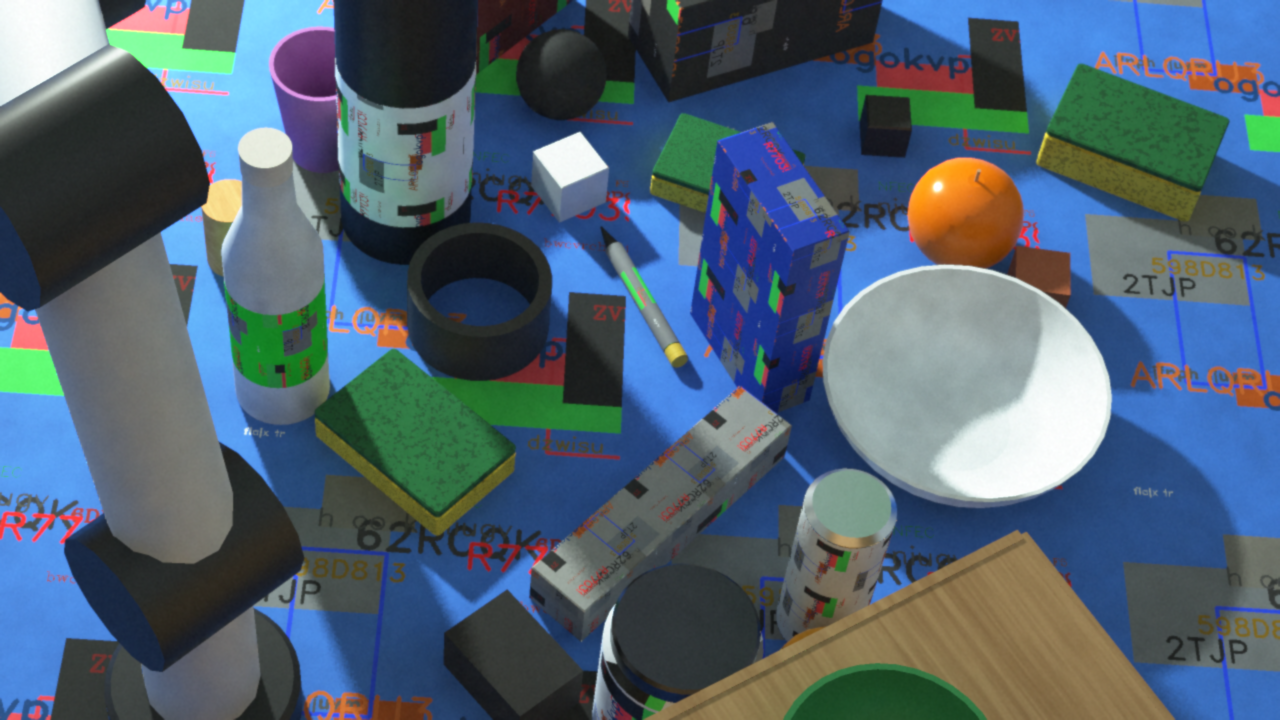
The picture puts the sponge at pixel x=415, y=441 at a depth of 1.46 m.
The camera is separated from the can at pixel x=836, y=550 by 1.33 m.
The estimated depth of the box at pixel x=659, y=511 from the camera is 1.44 m.
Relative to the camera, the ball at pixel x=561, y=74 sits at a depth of 1.62 m.
